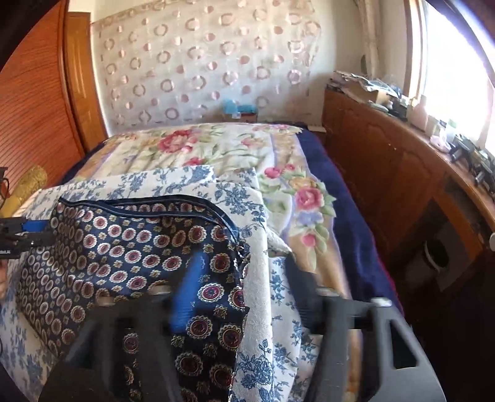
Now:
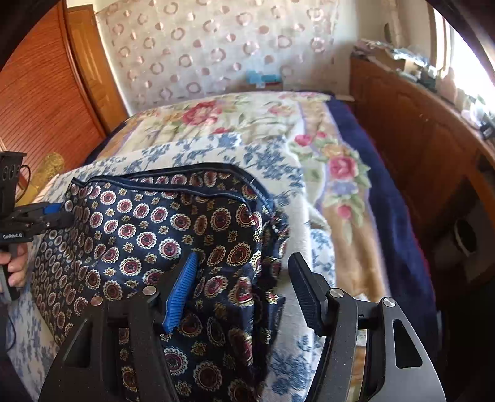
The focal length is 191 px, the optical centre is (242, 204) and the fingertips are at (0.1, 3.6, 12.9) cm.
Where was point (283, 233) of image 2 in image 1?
[245, 258]
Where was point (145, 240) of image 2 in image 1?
[132, 256]
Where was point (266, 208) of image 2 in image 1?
[233, 237]
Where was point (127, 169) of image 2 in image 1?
[111, 195]
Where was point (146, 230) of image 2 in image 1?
[133, 249]
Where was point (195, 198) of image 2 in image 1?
[174, 219]
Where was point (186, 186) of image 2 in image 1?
[166, 212]
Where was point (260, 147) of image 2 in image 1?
[229, 185]
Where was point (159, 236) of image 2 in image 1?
[144, 253]
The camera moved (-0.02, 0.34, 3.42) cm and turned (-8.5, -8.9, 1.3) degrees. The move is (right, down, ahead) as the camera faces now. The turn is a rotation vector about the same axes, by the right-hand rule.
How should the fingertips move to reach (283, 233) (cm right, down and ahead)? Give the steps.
Same point in image 1: (245, 258)
Lens distortion: small
Without the rotation = (245, 258) rotated by (8.5, 8.9, -1.3) degrees = (275, 229)
Parallax in x = 275 - 283 = -8 px, too small to triangulate
Estimated depth ~ 13.6 cm
Right of the camera = (x - centre x) * depth / focal length = (283 - 242) * 13.6 / 191 = 2.9 cm
Down from the camera = (y - centre y) * depth / focal length = (233 - 204) * 13.6 / 191 = 2.1 cm
From the fingertips = (right, down, depth) - fingertips = (2.9, 2.1, 13.6) - (0.1, 3.6, 12.9) = (2.8, -1.5, 0.7) cm
Would the fingertips close on that exact spot? maybe
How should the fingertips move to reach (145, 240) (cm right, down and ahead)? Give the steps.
Same point in image 1: (132, 256)
Lens distortion: too large to triangulate
Estimated depth ~ 13.9 cm
Right of the camera ~ -7.9 cm
Down from the camera ~ 2.9 cm
From the fingertips = (right, down, depth) - fingertips = (-7.9, 2.9, 13.9) - (0.1, 3.6, 12.9) = (-8.0, -0.7, 1.0) cm
Would the fingertips close on that exact spot? no
